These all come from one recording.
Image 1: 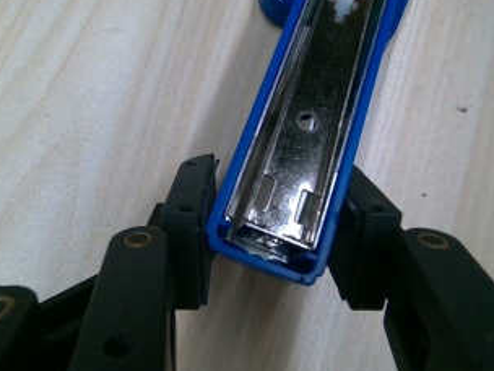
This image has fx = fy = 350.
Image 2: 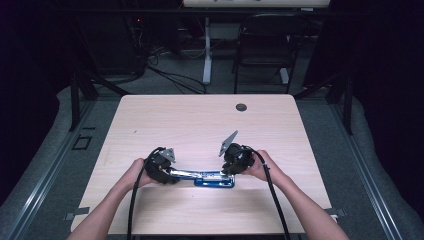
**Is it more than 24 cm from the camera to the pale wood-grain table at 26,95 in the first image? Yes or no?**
no

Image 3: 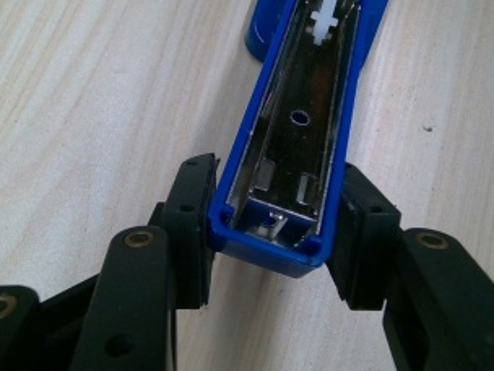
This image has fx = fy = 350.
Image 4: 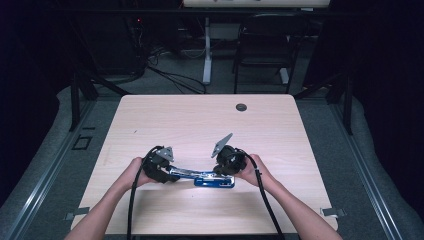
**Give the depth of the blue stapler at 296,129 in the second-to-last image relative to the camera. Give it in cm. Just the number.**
8.3

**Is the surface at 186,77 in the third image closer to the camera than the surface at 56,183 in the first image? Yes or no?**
no

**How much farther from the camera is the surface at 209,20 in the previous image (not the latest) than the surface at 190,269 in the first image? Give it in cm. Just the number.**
7.2

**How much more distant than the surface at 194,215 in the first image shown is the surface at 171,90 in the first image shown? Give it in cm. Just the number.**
4.6

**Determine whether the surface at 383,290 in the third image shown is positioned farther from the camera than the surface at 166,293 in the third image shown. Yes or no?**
yes

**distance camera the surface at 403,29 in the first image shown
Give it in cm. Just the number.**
13.4

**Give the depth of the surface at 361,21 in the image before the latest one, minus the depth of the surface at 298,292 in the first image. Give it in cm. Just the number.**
-2.1

